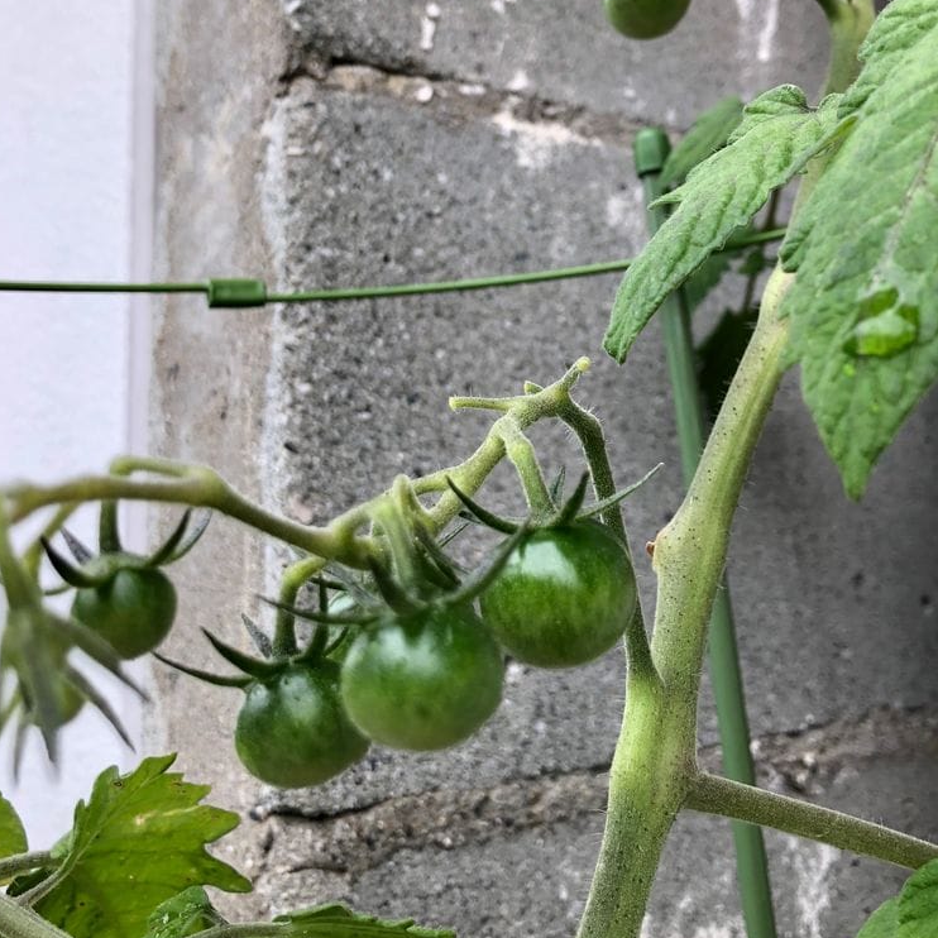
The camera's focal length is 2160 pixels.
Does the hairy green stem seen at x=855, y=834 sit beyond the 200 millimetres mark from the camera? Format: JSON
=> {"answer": true}
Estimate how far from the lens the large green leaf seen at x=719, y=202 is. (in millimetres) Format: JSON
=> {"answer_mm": 362}
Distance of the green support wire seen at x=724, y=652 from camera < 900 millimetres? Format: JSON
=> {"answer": true}
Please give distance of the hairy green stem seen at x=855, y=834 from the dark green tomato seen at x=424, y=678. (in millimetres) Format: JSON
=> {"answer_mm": 118}
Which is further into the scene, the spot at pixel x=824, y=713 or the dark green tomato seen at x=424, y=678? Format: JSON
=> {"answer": "spot at pixel x=824, y=713"}
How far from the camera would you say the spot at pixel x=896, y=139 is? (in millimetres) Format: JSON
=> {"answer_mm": 319}
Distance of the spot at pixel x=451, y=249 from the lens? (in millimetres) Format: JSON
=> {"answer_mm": 595}
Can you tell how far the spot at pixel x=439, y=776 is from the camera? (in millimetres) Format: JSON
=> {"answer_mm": 555}
